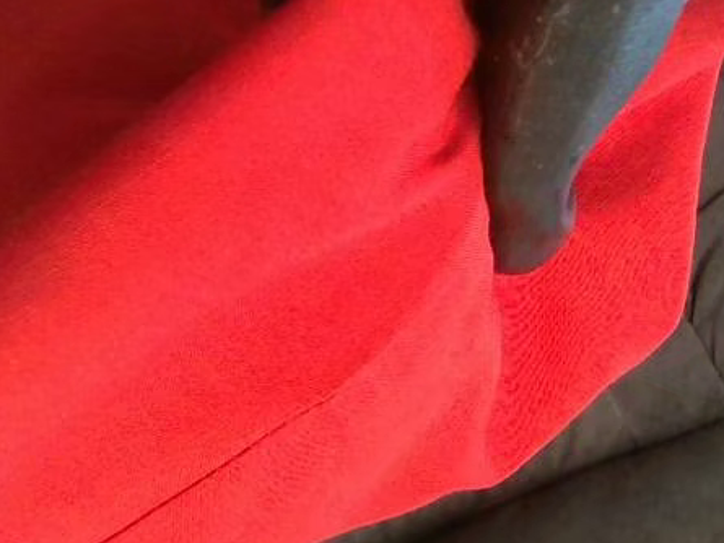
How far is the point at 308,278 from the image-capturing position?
0.227ft

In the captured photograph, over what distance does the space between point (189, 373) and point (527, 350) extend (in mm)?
61

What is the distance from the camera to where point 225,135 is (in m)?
0.06

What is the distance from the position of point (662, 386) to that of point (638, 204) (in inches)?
20.74

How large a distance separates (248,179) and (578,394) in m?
0.09

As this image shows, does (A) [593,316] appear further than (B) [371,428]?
Yes

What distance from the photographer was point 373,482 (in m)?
0.10

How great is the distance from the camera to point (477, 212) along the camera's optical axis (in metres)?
0.07

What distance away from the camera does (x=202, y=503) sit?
0.264 feet

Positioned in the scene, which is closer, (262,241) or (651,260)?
(262,241)

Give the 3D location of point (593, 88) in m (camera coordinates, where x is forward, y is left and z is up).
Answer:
(0.057, -0.021, 0.017)

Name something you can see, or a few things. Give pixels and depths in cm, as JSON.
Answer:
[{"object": "red cloth", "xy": [181, 347], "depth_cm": 6.8}]

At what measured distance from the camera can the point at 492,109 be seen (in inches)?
2.38

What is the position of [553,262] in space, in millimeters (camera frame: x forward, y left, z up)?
(104, -31, 1)

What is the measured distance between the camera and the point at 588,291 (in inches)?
4.22

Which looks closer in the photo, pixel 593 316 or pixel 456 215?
pixel 456 215

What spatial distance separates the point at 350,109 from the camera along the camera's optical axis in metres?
0.06
